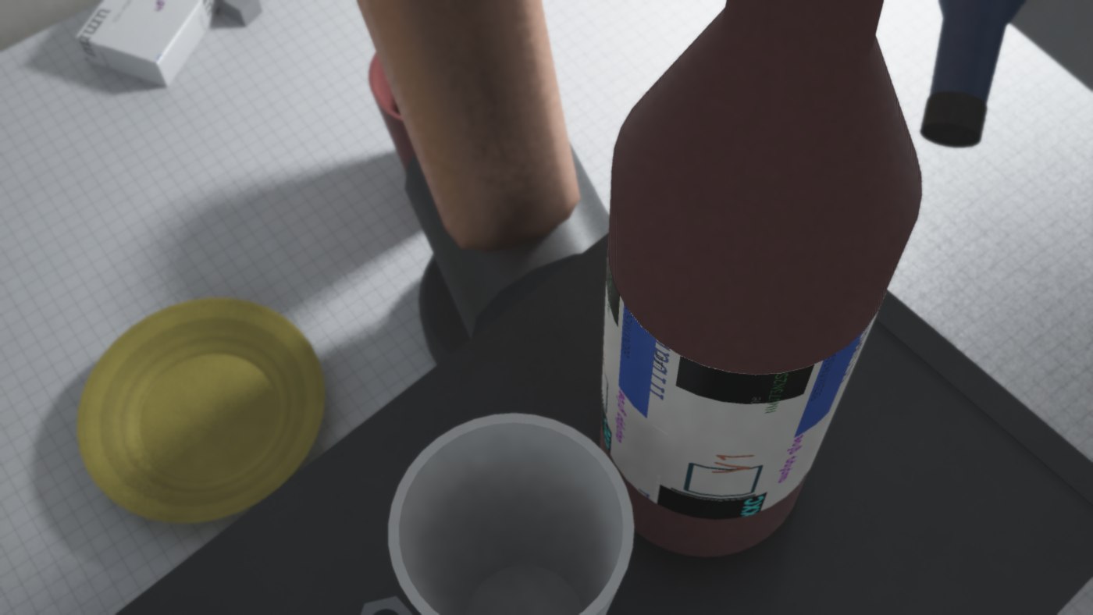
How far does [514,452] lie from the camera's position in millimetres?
380

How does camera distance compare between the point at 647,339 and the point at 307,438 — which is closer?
the point at 647,339

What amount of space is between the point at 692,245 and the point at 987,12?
40.7 cm

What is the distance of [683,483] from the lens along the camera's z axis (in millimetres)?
397

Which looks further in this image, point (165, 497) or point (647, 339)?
point (165, 497)

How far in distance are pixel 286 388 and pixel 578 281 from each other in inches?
14.48

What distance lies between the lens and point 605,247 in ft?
1.70

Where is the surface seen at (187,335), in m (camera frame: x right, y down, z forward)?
(-0.239, 0.019, 0.841)

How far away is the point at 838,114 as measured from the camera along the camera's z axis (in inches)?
10.34

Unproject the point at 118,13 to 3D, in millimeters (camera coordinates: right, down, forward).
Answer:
(-326, -224, 959)

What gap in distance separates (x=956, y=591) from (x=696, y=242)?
0.23m

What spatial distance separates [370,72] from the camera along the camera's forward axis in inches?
32.20

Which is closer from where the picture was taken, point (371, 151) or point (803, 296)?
point (803, 296)

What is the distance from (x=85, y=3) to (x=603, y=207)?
35.78 inches

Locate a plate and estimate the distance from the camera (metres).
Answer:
(201, 410), 0.822 metres

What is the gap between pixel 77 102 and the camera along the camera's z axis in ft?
3.13

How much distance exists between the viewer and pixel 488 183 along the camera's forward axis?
0.64 m

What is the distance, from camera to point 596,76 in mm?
954
